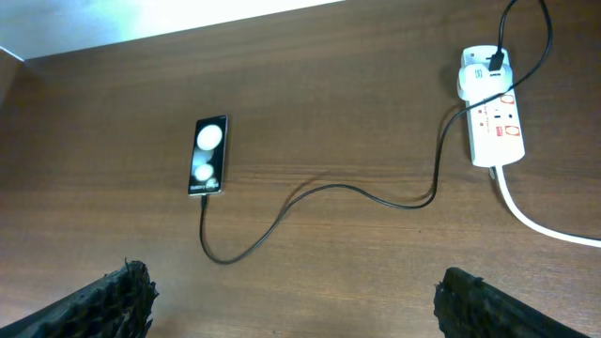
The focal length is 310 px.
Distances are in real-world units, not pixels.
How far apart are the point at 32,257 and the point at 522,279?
0.870 metres

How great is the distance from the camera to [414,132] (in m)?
0.508

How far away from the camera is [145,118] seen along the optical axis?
690 mm

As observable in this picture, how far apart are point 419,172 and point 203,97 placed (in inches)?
18.47

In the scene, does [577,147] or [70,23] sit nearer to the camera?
[577,147]

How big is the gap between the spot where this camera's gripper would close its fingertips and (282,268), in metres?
0.406

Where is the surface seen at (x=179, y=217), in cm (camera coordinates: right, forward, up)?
(-21.9, 56.5, -9.2)

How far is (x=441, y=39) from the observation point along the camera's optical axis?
563 millimetres

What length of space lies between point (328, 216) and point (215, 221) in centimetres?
20.3

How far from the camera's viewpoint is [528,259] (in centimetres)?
40.1

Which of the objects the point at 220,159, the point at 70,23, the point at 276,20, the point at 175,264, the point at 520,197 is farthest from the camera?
the point at 70,23

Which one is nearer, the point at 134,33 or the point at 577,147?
the point at 577,147

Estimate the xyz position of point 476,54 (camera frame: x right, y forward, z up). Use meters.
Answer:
(0.297, 0.502, 0.188)

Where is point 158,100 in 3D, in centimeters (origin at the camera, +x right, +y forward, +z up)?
(-32.2, 70.1, 15.5)

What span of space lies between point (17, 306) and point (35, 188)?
25.7 centimetres

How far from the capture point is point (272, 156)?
1.845 ft

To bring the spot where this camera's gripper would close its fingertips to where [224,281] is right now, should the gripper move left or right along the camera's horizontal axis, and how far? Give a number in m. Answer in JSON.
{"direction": "left", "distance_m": 0.119}

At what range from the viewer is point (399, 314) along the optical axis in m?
0.417

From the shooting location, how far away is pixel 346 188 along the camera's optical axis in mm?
503

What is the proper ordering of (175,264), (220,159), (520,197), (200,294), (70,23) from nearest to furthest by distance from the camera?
(520,197), (200,294), (175,264), (220,159), (70,23)

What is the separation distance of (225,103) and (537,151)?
0.555 meters

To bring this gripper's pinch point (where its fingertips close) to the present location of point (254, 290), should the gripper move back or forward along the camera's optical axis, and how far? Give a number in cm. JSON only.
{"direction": "forward", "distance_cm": 38.5}

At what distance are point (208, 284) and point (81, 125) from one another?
53.9 cm

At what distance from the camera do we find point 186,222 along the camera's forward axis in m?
0.557

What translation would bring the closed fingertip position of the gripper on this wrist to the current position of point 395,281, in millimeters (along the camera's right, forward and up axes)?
(140, 338, -127)

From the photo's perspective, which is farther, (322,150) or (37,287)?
(37,287)

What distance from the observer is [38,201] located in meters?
0.677
